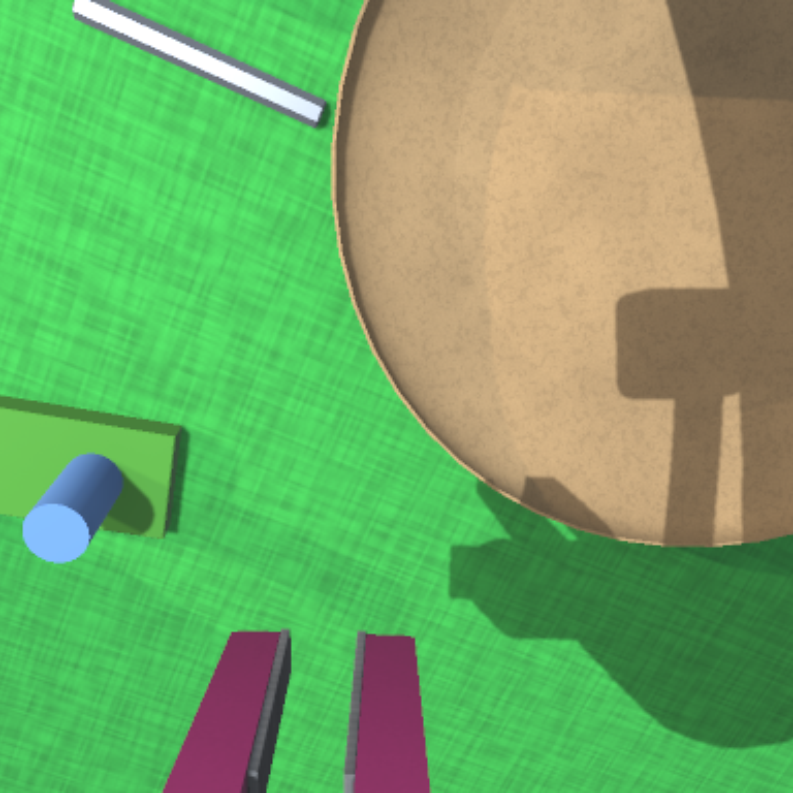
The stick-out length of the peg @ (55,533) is 40 mm.
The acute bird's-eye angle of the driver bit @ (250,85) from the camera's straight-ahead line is 62 degrees.
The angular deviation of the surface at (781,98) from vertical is 90 degrees.
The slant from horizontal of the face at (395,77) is 22 degrees.
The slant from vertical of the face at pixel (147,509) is 90 degrees.
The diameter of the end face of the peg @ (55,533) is 21 mm.
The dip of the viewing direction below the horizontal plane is 71 degrees.
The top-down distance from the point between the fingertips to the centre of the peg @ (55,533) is 106 mm.
